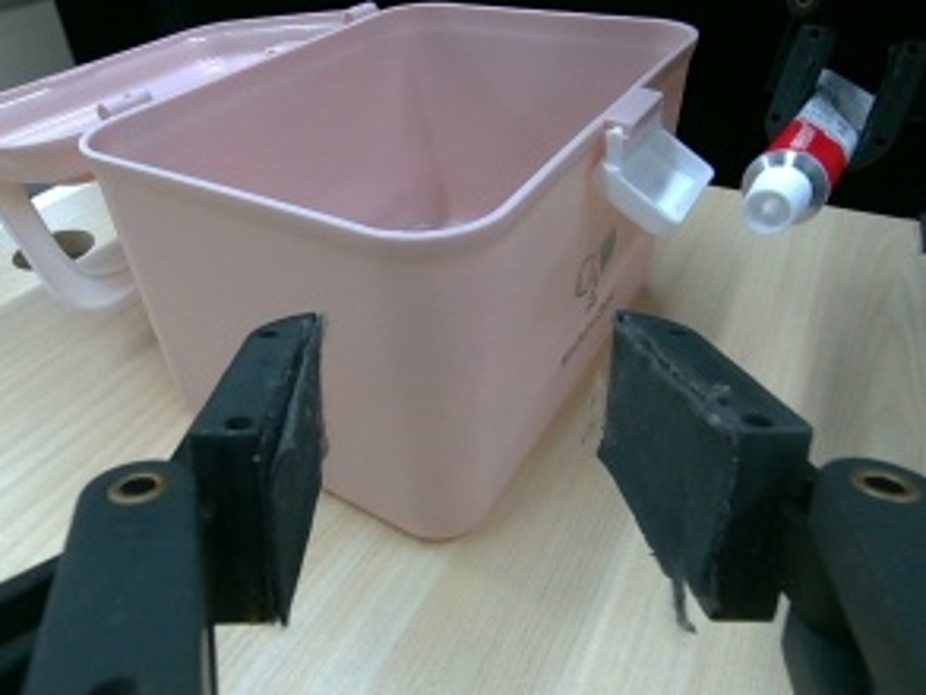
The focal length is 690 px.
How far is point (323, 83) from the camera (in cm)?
32.6
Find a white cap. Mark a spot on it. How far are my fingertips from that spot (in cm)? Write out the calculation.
Where the fingertips would meet: pixel (468, 361), depth ≈ 11.4 cm
White cap: pixel (782, 191), depth ≈ 17.6 cm
Ahead = object depth − fingertip depth = 17.6 − 11.4 = 6.2 cm
Right of the fingertips ≈ 8.7 cm
Down from the fingertips ≈ -4.0 cm
Distance = √(ahead² + right² + down²) = √(6.2² + 8.7² + (-4.0)²) = 11.4 cm
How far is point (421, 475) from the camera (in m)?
0.220
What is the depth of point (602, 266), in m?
0.266
